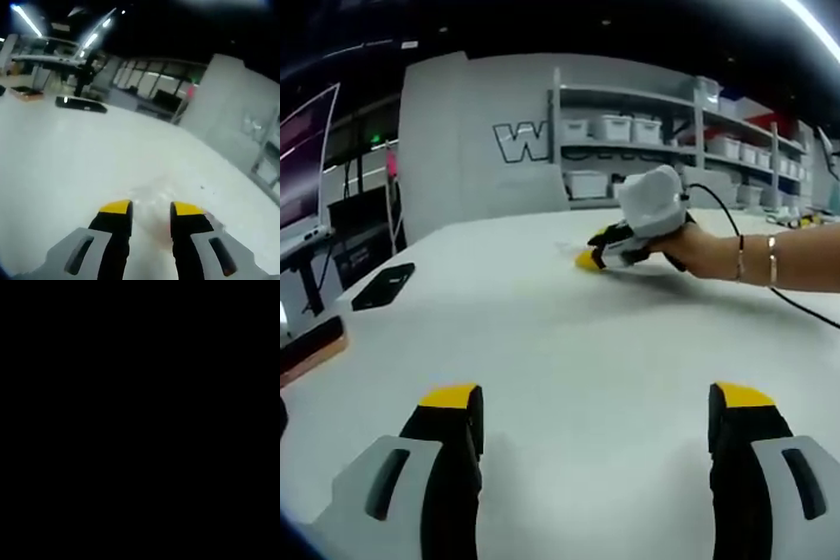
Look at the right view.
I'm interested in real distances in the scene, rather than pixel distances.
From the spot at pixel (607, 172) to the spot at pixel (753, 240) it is 269 centimeters.
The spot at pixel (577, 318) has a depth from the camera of 25 centimeters.
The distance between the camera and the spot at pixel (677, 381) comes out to 15 centimeters.
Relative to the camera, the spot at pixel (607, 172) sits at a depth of 261 centimeters.
